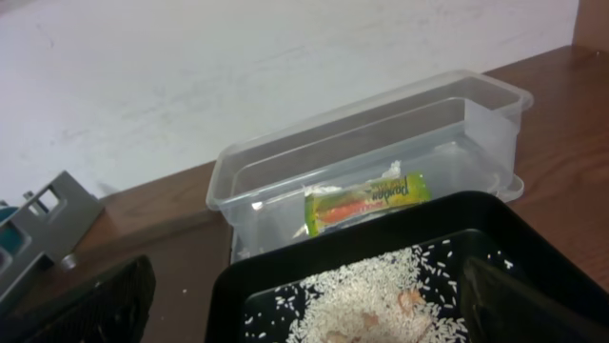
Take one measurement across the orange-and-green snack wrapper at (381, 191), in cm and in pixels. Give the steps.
Actual span ≈ 13.7 cm
Edges: (306, 216), (423, 179)
Apparent span = sqrt((423 - 306)^2 + (216 - 179)^2) = 123 px
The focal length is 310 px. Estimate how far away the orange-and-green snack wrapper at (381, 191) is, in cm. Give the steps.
Distance = focal length * actual span / apparent span = 310 * 13.7 / 123 = 34.5 cm
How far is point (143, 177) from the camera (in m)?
0.635
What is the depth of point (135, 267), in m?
0.086
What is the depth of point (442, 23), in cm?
54.5
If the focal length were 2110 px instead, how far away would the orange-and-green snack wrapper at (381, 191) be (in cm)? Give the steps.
Distance = focal length * actual span / apparent span = 2110 * 13.7 / 123 = 235.0 cm
